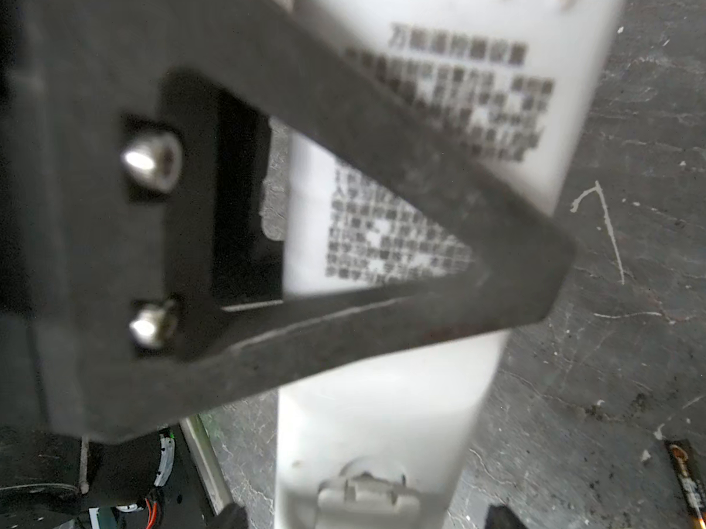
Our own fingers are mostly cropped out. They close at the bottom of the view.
Compare the latched cover located at <368, 511> and the printed label located at <489, 106>: which is nearer the fingertips?
The latched cover.
